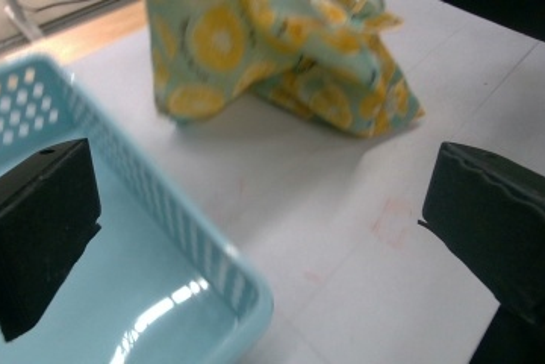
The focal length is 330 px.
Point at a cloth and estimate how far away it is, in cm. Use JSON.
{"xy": [284, 62], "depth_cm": 31.7}
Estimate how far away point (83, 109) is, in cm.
28.0
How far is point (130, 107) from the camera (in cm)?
37.0
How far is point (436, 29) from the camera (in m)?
0.486
